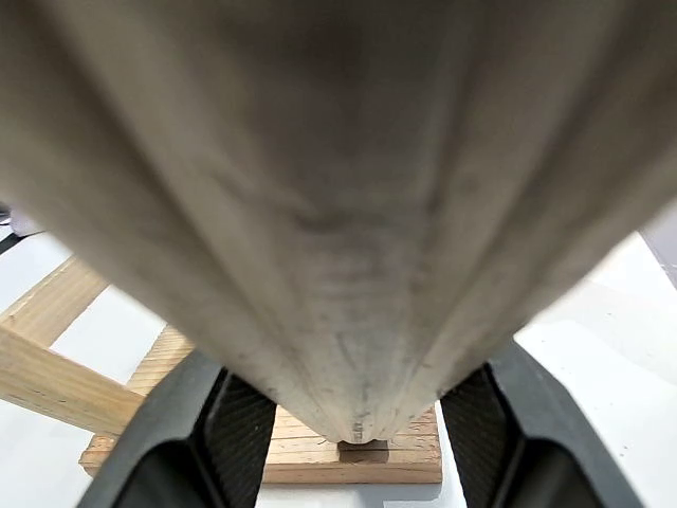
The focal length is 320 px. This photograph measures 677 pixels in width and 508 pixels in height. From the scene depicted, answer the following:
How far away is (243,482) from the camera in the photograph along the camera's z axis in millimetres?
68

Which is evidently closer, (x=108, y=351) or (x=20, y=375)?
(x=20, y=375)

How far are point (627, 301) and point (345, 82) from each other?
0.339 m

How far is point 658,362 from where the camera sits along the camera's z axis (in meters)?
0.226

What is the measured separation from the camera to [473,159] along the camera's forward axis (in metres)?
0.033

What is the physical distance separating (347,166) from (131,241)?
28mm

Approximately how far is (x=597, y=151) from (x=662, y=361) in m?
0.285

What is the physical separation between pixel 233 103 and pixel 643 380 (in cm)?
29.5

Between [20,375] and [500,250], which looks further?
[20,375]

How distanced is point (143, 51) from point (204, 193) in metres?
0.013

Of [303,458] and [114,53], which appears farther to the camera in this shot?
[303,458]

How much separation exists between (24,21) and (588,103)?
5.1cm

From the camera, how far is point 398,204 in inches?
1.38

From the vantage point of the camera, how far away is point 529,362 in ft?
0.210

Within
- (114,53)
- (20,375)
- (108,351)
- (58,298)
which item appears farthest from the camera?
(108,351)

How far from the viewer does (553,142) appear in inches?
1.29

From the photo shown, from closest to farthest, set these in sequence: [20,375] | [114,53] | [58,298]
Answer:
[114,53], [20,375], [58,298]

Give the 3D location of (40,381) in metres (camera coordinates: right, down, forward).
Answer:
(-0.142, 0.049, 0.146)

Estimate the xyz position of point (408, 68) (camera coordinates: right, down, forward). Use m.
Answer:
(0.005, -0.018, 0.028)

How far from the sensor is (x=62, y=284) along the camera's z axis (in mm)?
195

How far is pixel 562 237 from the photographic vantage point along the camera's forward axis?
0.134 ft

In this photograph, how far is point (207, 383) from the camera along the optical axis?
0.061m

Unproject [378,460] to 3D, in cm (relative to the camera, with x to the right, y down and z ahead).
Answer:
(1.3, 8.4, 14.6)
